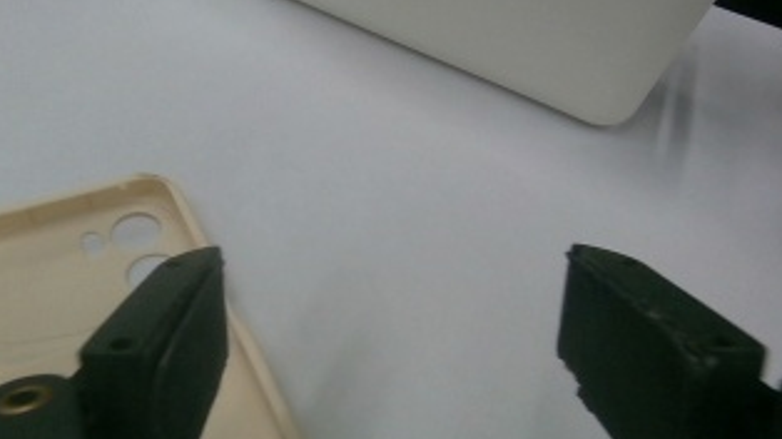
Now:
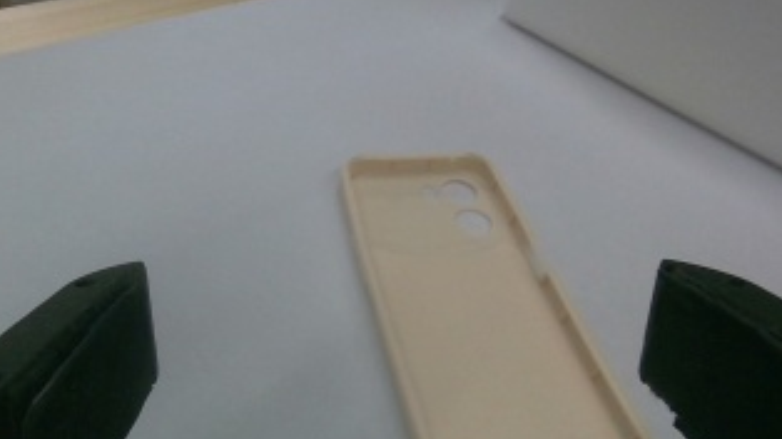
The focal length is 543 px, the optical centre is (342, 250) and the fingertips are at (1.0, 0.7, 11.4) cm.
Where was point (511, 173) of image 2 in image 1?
[214, 184]
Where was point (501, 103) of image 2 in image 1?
[210, 85]
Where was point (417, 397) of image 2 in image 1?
out of view
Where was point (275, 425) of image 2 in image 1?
out of view
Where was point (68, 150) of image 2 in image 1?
out of view
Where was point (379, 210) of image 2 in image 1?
[4, 290]
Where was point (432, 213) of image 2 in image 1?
[89, 275]
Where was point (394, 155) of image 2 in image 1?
[25, 202]
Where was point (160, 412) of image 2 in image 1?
out of view
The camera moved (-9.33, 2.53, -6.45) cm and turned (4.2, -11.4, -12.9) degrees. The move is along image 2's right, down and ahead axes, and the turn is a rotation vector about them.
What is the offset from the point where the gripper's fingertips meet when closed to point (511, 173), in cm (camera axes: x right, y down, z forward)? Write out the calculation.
In image 1: (214, 184)
Lens distortion: small
Corrected for the turn = (214, 184) rotated by (-4.2, 11.4, 12.9) degrees = (337, 211)
Disparity in x = 337 − 511 = -174 px
Pixels from centre = 337 − 342 = -5 px
Depth = (focal length × move right − pixels from centre × move ahead) ÷ disparity = (543 × (-9.33) − (-5) × (-6.45)) ÷ (-174) = (-5066.19 − 32.25) ÷ (-174) = -5098.44 ÷ (-174) = 29.3 cm
Right of the camera = (x − centre x) × depth ÷ focal length = (511 − 342) × 29.3 ÷ 543 = 9.1 cm
Down from the camera = (y − centre y) × depth ÷ focal length = (173 − 250) × 29.3 ÷ 543 = -4.2 cm
From the fingertips = (right, down, depth) − fingertips = (9.1, -4.2, 29.3) − (1.0, 0.7, 11.4) = (8.1, -4.9, 17.9) cm
Between the fingers? no
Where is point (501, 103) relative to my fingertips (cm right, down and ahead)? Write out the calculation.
In image 1: (210, 85)
Lens distortion: small
Corrected for the turn = (210, 85) rotated by (-4.2, 11.4, 12.9) degrees = (355, 118)
Disparity in x = 355 − 501 = -146 px
Pixels from centre = 355 − 342 = 13 px
Depth = (focal length × move right − pixels from centre × move ahead) ÷ disparity = (543 × (-9.33) − 13 × (-6.45)) ÷ (-146) = (-5066.19 − (-83.85)) ÷ (-146) = -4982.34 ÷ (-146) = 34.1 cm
Right of the camera = (x − centre x) × depth ÷ focal length = (501 − 342) × 34.1 ÷ 543 = 10.0 cm
Down from the camera = (y − centre y) × depth ÷ focal length = (103 − 250) × 34.1 ÷ 543 = -9.2 cm
From the fingertips = (right, down, depth) − fingertips = (10.0, -9.2, 34.1) − (1.0, 0.7, 11.4) = (9.0, -9.9, 22.7) cm
Between the fingers? no
